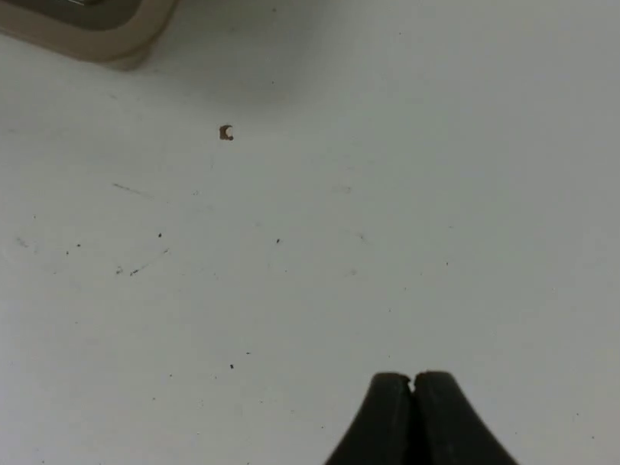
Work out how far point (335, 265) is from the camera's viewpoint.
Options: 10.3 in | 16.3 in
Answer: 16.3 in
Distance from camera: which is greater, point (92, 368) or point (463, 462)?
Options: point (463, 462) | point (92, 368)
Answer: point (92, 368)
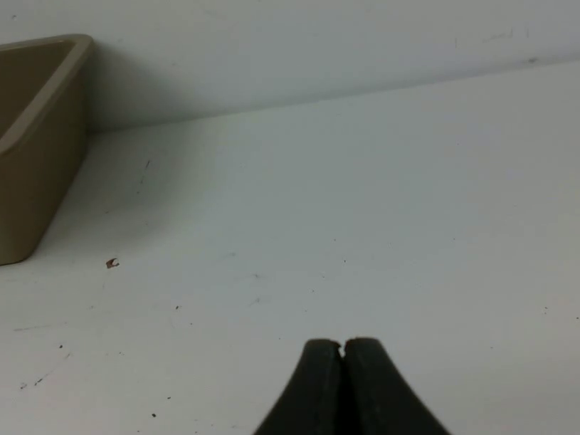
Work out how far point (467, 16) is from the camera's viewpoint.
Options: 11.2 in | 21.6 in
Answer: 21.6 in
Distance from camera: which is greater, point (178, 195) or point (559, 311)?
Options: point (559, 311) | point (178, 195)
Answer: point (178, 195)
